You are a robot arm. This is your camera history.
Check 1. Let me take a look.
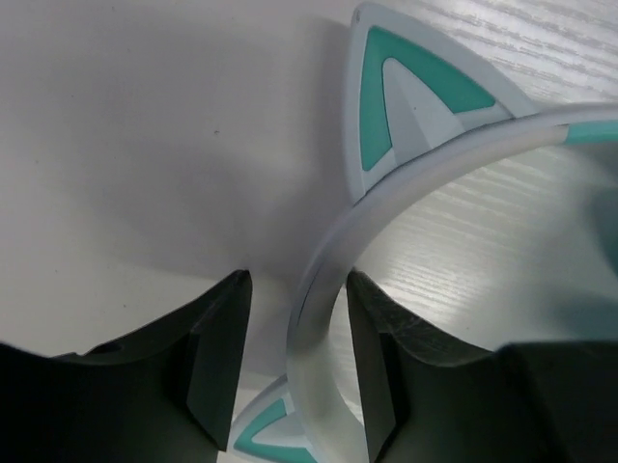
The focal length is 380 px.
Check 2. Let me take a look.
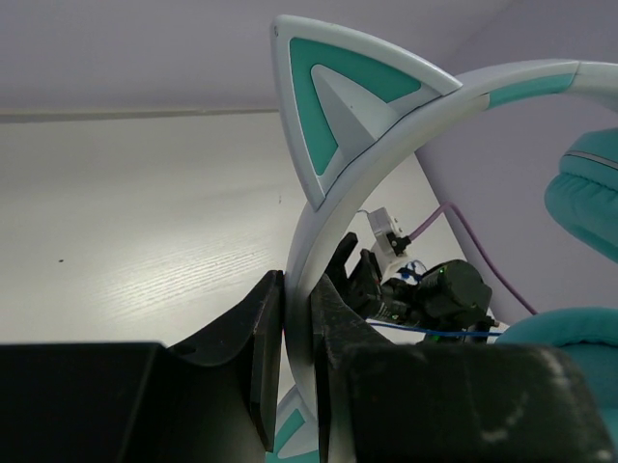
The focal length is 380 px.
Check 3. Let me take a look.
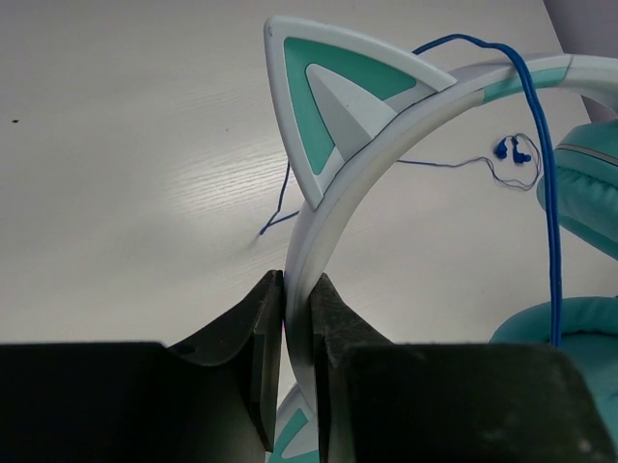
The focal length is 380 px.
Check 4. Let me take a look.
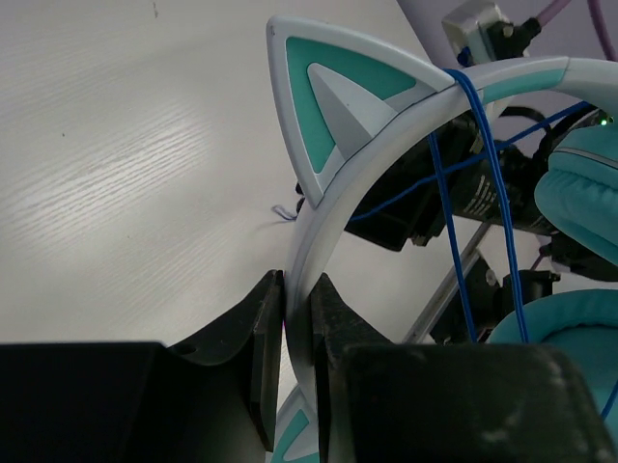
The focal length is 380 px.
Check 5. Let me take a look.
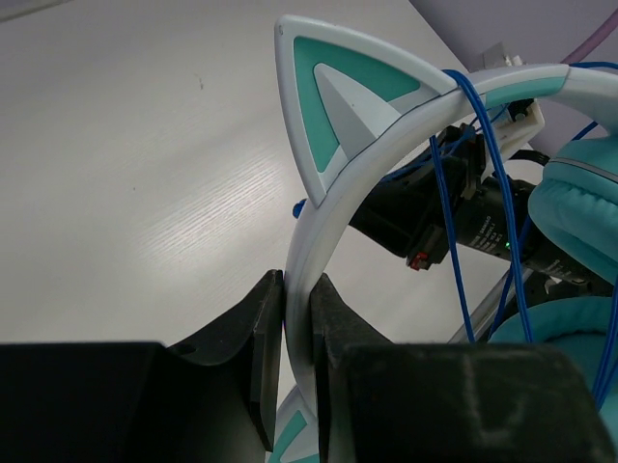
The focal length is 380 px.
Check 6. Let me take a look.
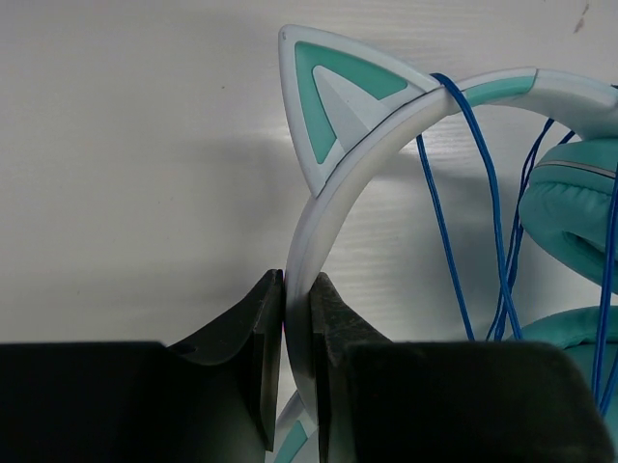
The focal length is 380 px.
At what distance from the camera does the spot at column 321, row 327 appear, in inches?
3.5
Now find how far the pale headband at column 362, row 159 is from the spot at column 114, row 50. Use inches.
5.8
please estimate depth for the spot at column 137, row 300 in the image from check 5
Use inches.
17.1
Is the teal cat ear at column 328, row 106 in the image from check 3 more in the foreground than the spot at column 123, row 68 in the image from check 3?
yes
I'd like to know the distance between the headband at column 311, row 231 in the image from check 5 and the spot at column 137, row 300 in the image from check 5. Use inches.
15.1
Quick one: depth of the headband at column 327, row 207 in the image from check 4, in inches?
4.4
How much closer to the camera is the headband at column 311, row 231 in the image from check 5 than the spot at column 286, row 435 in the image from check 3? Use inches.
1.4
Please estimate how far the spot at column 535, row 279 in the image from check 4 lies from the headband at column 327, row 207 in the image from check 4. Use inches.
19.0
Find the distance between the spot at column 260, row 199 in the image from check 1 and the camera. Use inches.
5.4
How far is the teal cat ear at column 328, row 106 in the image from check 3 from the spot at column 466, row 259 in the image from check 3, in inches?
19.0
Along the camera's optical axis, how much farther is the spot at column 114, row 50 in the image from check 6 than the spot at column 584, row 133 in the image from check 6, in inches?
2.0
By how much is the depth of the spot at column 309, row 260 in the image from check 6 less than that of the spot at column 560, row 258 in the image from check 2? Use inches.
26.1
